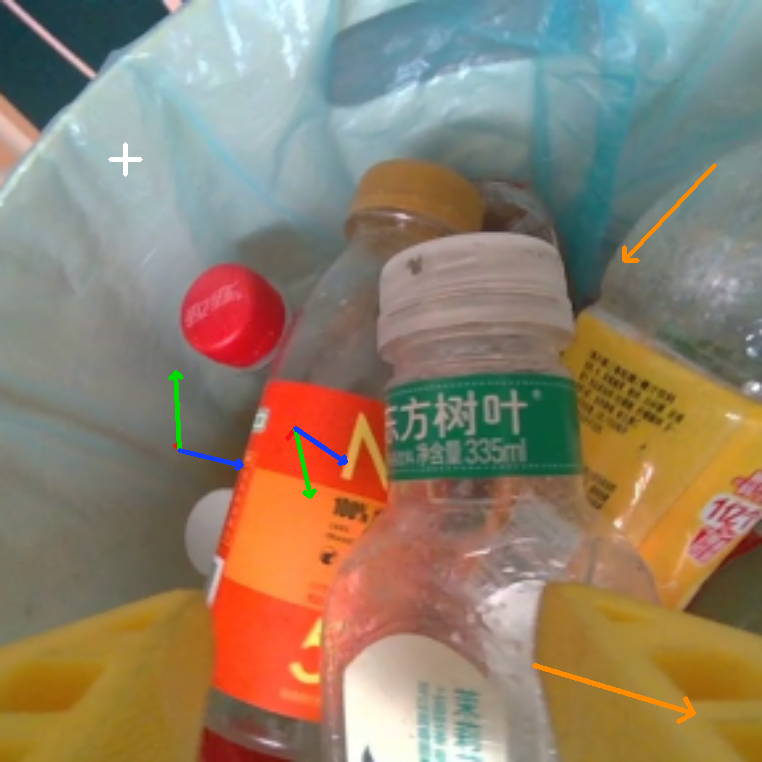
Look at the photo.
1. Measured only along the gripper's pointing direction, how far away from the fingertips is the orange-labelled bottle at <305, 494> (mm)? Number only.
52
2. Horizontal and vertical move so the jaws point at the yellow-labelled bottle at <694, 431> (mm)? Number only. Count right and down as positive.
[65, -9]
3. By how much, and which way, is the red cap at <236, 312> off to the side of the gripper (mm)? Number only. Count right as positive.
-39
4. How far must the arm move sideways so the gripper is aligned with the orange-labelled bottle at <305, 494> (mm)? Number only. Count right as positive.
-15
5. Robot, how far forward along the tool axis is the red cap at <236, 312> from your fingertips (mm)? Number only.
107
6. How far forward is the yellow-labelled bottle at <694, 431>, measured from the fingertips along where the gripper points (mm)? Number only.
40
